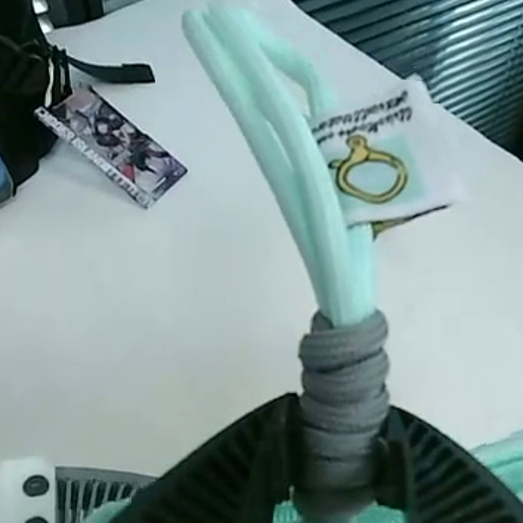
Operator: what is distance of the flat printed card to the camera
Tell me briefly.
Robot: The flat printed card sits about 46.6cm away.
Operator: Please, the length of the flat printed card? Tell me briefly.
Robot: It comes to about 9.1cm.
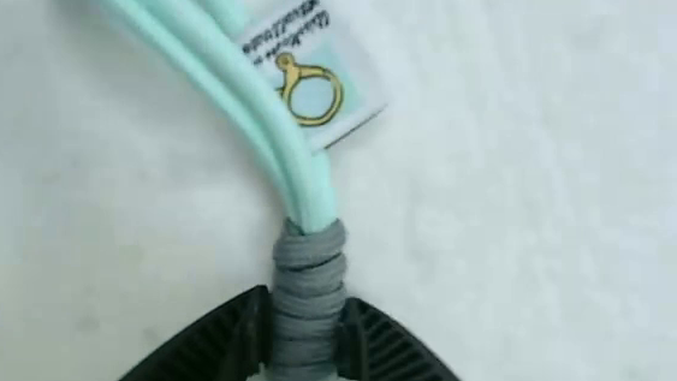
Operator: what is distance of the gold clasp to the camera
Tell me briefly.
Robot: The gold clasp sits about 12.8cm away.
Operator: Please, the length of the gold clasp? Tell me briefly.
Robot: It comes to about 1.8cm.
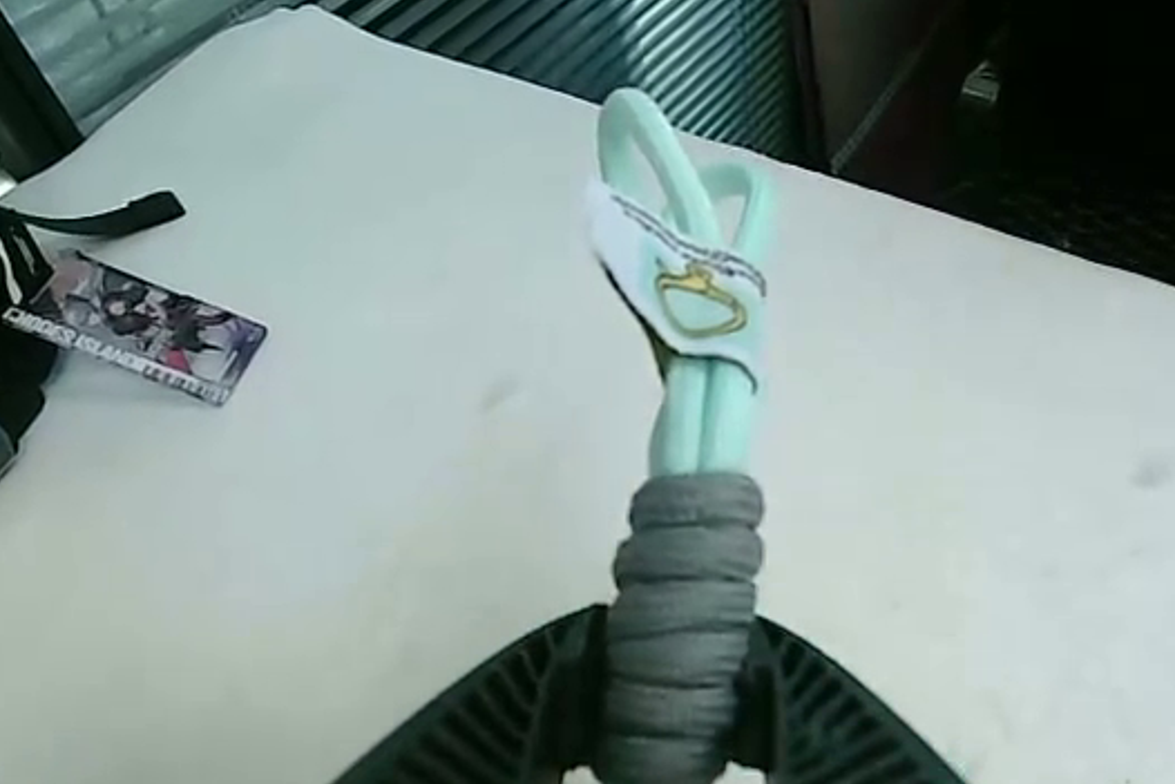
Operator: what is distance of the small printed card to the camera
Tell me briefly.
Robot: The small printed card sits about 45.0cm away.
